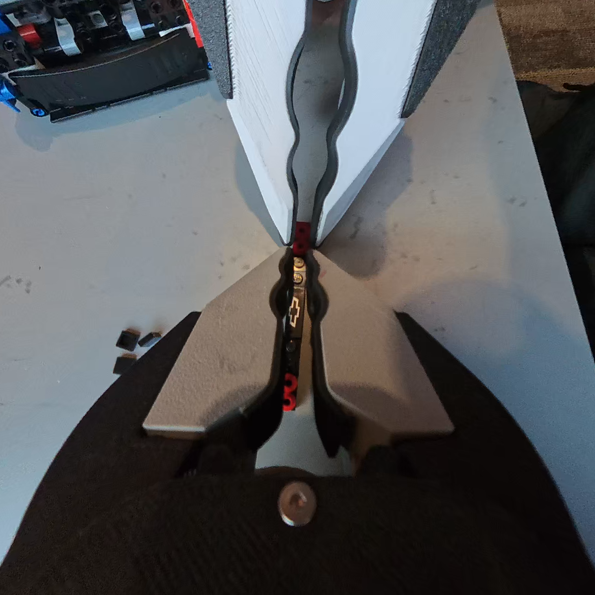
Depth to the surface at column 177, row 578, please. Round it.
Approx. 0.04 meters.

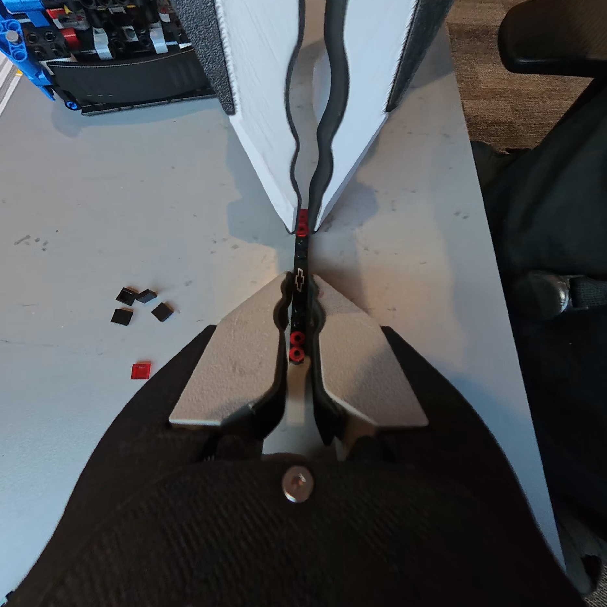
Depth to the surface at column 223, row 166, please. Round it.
Approx. 0.17 meters.

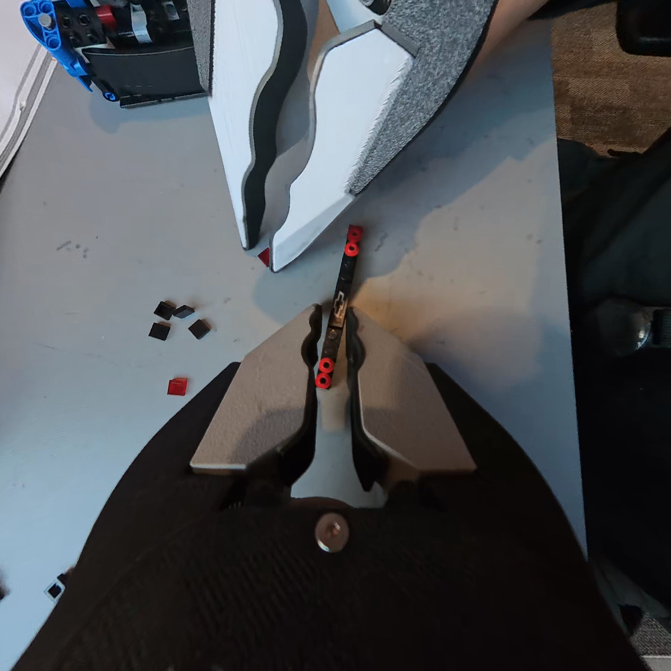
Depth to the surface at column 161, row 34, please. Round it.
Approx. 0.16 meters.

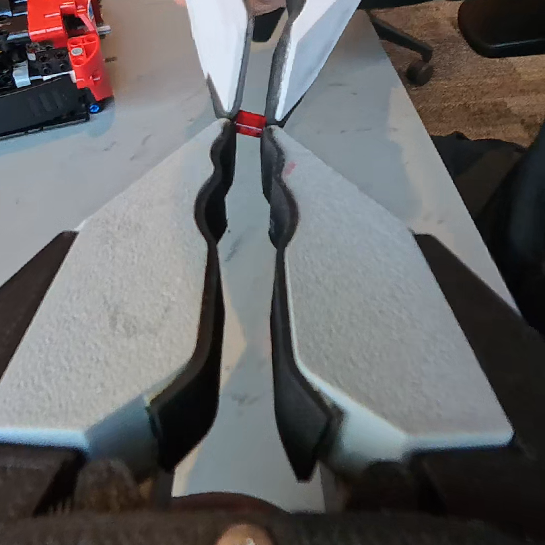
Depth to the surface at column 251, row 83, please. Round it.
Approx. 0.30 meters.

